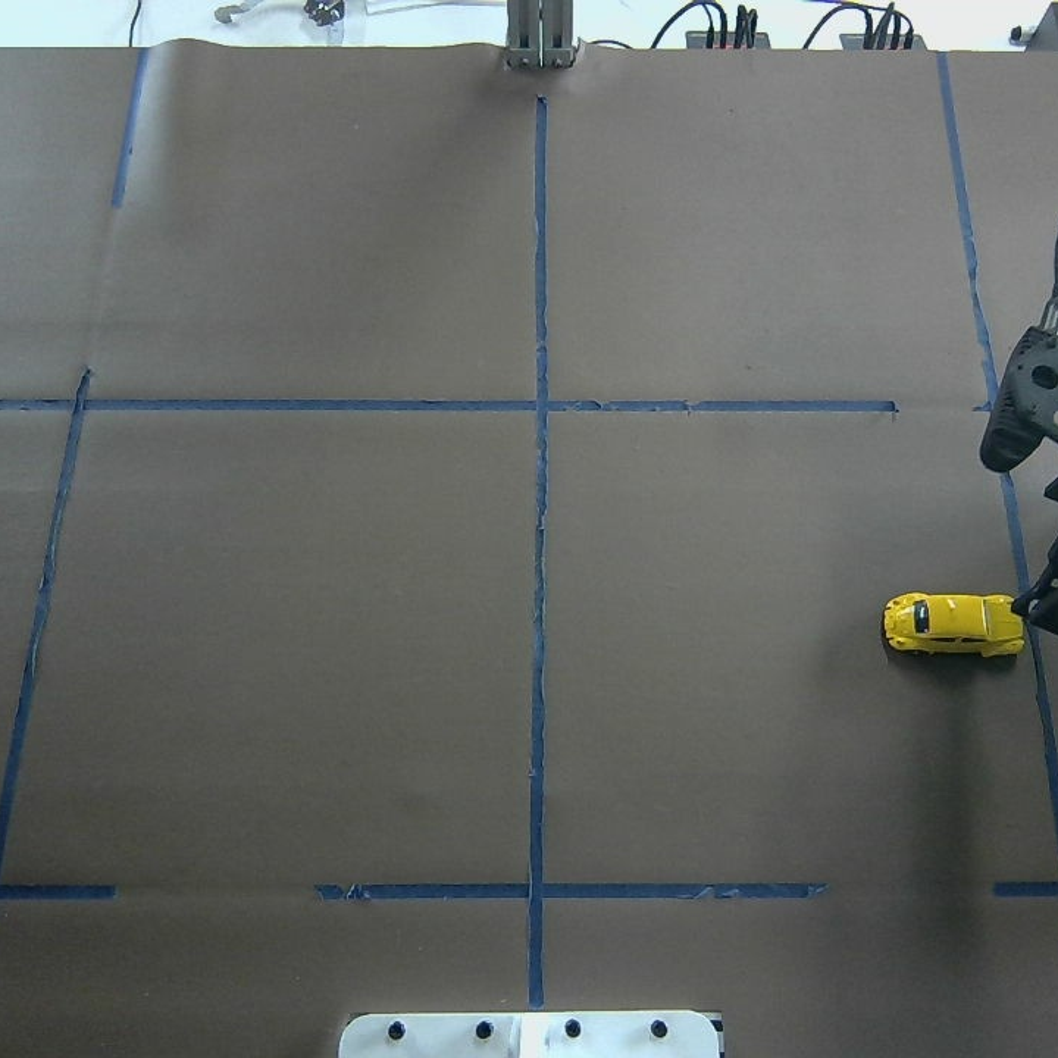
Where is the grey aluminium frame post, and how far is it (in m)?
(540, 34), 0.991 m
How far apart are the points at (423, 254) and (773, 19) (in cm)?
55.7
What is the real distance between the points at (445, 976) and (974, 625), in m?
0.474
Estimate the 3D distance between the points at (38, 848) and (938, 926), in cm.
66.6
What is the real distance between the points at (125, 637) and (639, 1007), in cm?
48.5
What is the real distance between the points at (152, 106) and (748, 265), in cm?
60.1
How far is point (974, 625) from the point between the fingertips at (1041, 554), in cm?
11.3
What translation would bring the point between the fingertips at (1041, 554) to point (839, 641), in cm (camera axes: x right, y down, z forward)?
-10.1, 7.3, 12.9
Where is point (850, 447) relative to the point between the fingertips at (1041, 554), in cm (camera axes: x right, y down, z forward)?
-7.5, -8.8, 19.4
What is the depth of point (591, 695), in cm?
80.8
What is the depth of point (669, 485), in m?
0.872
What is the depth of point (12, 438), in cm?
88.7
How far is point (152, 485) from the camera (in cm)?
86.6
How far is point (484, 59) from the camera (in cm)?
102.9
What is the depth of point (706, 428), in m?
0.893
